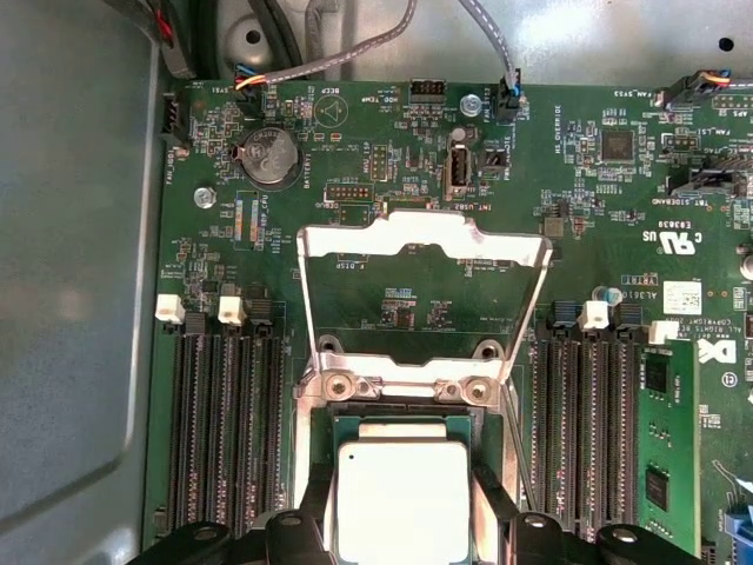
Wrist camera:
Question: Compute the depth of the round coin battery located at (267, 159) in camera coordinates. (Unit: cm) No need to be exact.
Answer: That's 16 centimeters.

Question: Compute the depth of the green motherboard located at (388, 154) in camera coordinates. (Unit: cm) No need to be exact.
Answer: That's 17 centimeters.

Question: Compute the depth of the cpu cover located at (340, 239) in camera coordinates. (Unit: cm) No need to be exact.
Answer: That's 16 centimeters.

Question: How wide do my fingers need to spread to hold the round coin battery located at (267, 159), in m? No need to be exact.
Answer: Approximately 0.02 meters.

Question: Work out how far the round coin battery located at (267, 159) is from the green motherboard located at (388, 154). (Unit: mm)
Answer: Around 43 millimeters, point to point.

